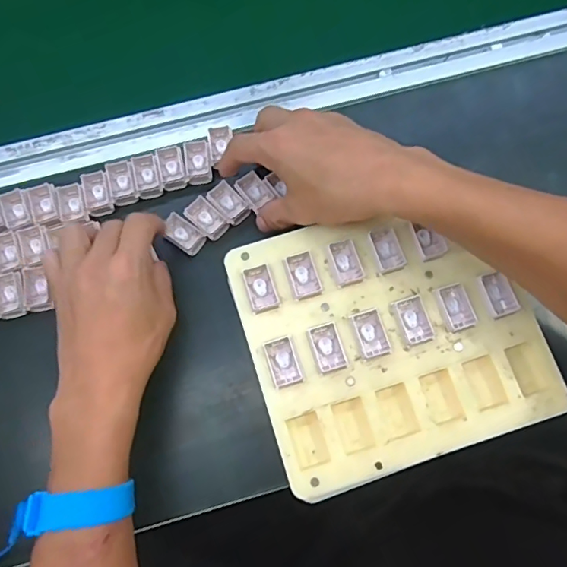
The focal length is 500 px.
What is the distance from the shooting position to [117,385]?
30.6 centimetres

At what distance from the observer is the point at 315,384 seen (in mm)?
342

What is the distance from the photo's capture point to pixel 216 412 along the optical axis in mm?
386

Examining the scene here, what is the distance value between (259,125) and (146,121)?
121 mm

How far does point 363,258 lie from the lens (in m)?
0.363

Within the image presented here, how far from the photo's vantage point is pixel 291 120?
35.6 centimetres

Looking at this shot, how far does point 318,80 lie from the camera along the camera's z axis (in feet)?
1.505

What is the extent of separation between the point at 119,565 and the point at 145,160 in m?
0.302

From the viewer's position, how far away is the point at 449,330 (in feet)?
1.147

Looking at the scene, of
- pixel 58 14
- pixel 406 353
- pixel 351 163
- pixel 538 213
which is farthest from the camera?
pixel 58 14

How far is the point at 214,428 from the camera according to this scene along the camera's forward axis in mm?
383

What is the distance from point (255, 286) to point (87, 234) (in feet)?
0.419

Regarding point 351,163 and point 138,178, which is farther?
point 138,178

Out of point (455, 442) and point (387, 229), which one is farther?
point (387, 229)

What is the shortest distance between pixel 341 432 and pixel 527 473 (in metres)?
0.219

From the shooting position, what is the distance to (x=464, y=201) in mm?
292

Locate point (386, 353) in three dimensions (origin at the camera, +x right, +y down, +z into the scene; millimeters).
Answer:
(72, 49, 347)

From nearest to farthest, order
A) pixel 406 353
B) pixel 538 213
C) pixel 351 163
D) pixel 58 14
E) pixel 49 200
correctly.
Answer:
pixel 538 213
pixel 351 163
pixel 406 353
pixel 49 200
pixel 58 14

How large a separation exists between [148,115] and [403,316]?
0.287m

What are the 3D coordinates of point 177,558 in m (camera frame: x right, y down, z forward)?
(-0.097, 0.250, 0.454)

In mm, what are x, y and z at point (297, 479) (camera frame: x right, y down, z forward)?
(9, 129, 327)

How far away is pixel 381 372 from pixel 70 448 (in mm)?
206

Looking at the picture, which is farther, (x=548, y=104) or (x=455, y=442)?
(x=548, y=104)
